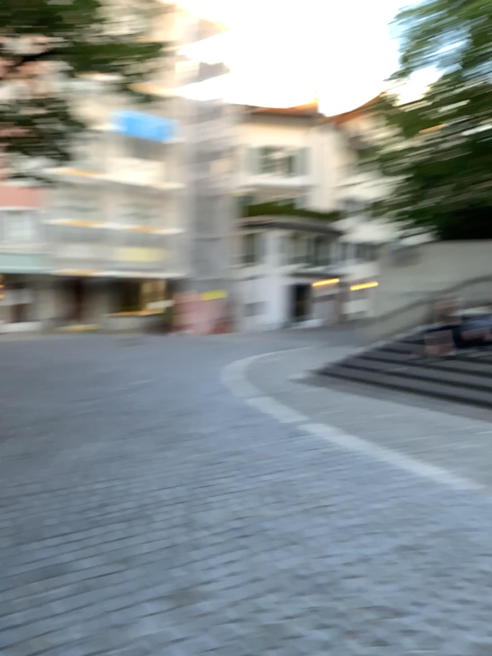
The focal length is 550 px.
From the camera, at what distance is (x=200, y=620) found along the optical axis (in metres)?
2.49

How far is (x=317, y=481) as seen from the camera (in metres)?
4.55

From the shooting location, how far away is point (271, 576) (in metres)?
2.93

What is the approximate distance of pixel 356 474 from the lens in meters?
4.81

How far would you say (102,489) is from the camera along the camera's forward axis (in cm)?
420

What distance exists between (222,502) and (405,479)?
1.72 meters

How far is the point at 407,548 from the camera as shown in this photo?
338 centimetres

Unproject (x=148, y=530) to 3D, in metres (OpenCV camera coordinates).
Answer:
(-0.61, 1.33, 3.47)

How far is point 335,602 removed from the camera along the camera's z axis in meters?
2.70

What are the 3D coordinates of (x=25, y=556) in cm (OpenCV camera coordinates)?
(-123, 132, 309)

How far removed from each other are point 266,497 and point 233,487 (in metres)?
0.32

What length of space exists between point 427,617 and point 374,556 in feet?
2.12

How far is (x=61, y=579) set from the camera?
111 inches

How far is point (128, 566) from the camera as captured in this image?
118 inches

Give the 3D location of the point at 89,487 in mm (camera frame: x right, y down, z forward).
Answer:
(-1199, 1282, 4242)
